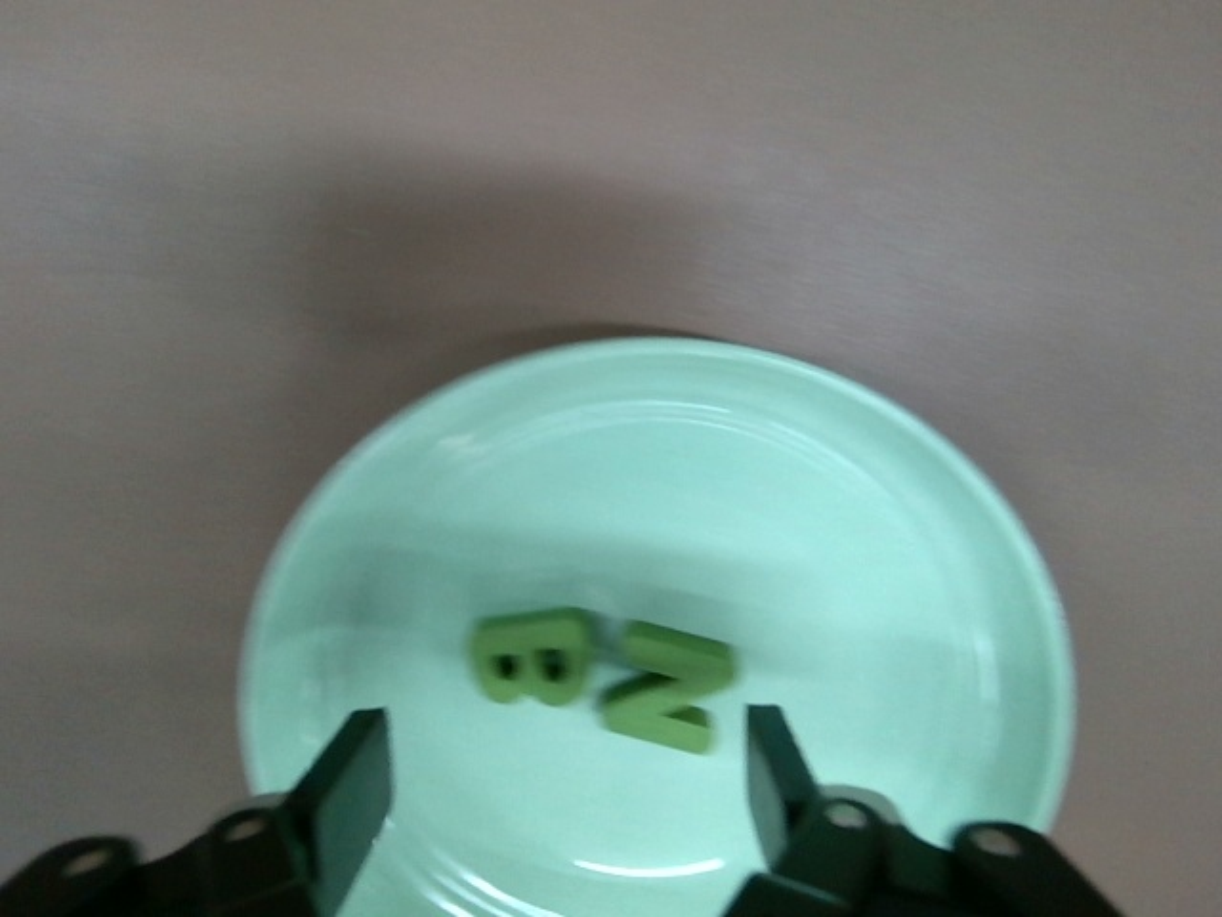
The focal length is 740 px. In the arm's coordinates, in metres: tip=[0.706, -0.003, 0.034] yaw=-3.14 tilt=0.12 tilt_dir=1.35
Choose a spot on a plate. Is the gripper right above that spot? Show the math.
Plate: at (728, 495)
Where the gripper would land: (574, 673)
Gap right in the image: about 0.039 m
Gap up in the image: about 0.045 m
Image right, in the arm's axes = (cos(yaw), sin(yaw)) = (cos(-3.14), sin(-3.14)) = (-1.000, -0.002)
Image up, in the arm's axes = (-sin(yaw), cos(yaw)) = (0.002, -1.000)
Move = gap right * image right + gap up * image up = 0.039 * (-1.000, -0.002) + 0.045 * (0.002, -1.000) = (-0.039, -0.045) m
Goal = tip + move = (0.706, -0.003) + (-0.039, -0.045) = (0.667, -0.048) m
Distance to move = sqrt((-0.039)^2 + (-0.045)^2) = 0.060 m
Lined up (within 0.02 m)? 0.060 >= 0.02, so no
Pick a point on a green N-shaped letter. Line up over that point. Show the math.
Green N-shaped letter: at (646, 707)
Where the gripper would land: (574, 673)
Gap right in the image: about 0.019 m
Gap up in the image: about -0.010 m
Image right, in the arm's axes = (cos(yaw), sin(yaw)) = (cos(-3.14), sin(-3.14)) = (-1.000, -0.002)
Image up, in the arm's axes = (-sin(yaw), cos(yaw)) = (0.002, -1.000)
Move = gap right * image right + gap up * image up = 0.019 * (-1.000, -0.002) + (-0.010) * (0.002, -1.000) = (-0.019, 0.010) m
Goal = tip + move = (0.706, -0.003) + (-0.019, 0.010) = (0.687, 0.007) m
Distance to move = sqrt((-0.019)^2 + 0.010^2) = 0.021 m
Lined up to begin with (within 0.02 m)? 0.021 >= 0.02, so no
